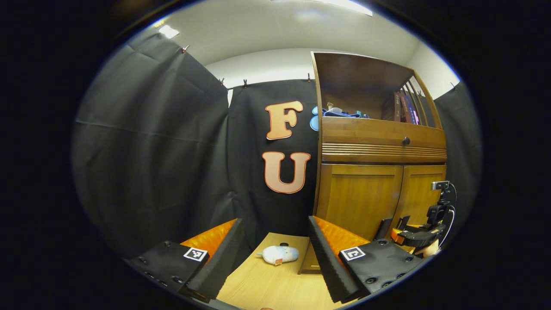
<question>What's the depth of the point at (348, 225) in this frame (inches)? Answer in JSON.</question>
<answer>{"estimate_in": 13.5}</answer>
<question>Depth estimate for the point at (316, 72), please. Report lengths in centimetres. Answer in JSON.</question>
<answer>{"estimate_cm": 43.3}</answer>
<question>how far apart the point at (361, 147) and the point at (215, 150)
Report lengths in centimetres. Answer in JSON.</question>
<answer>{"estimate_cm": 88.7}</answer>
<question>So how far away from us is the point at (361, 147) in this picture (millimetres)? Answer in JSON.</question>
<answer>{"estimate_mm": 337}</answer>
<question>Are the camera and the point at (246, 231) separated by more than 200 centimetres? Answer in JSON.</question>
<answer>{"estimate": false}</answer>
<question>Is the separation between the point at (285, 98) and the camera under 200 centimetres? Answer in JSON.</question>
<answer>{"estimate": true}</answer>
